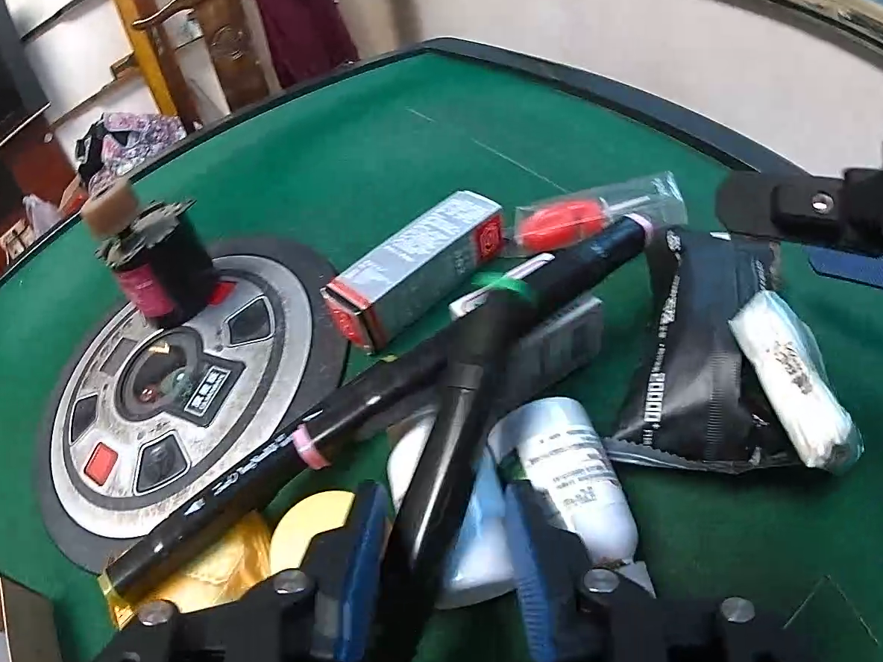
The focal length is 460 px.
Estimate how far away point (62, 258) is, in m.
0.365
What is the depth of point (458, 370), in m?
0.128
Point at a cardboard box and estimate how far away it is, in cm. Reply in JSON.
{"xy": [416, 268], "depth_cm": 19.5}
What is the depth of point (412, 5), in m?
1.465
